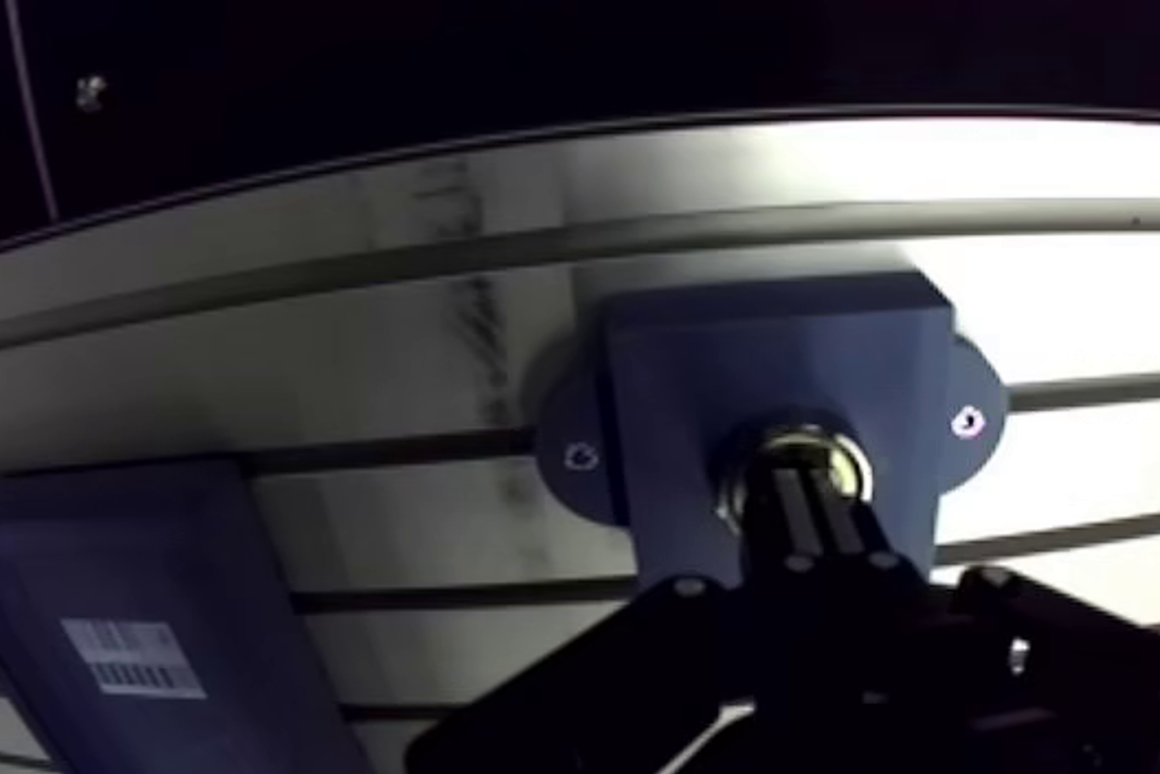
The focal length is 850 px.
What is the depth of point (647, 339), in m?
0.174
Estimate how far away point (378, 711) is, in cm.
26.7
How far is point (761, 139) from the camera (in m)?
0.177
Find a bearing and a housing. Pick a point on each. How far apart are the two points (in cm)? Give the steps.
Bearing: at (792, 436), depth ≈ 17.8 cm
Housing: at (693, 363), depth ≈ 17.7 cm
Offset across the image ≈ 2.6 cm
Depth offset = 17.8 − 17.7 = 0.1 cm
Distance = √(offset across the image² + depth offset²) = √(2.6² + 0.1²) = 2.6 cm
